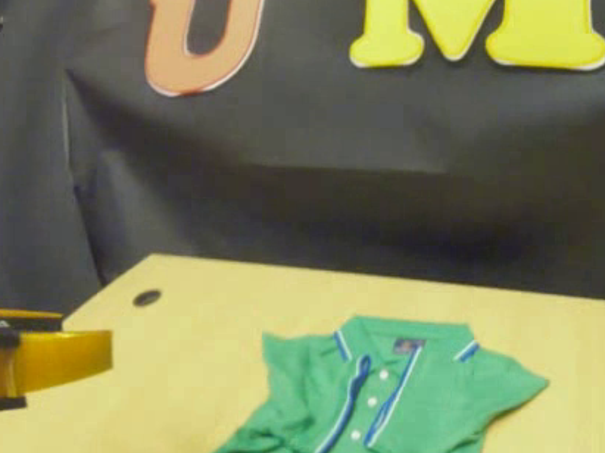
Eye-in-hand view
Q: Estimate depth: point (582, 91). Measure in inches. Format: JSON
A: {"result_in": 18.8}
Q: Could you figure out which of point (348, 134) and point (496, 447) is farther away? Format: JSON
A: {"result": "point (348, 134)"}
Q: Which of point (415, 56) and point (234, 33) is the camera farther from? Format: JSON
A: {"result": "point (234, 33)"}
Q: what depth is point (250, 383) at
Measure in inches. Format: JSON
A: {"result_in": 21.1}
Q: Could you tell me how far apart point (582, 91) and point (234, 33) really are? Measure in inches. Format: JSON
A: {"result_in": 21.6}
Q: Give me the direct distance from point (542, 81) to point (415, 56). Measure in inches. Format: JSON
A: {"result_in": 6.8}
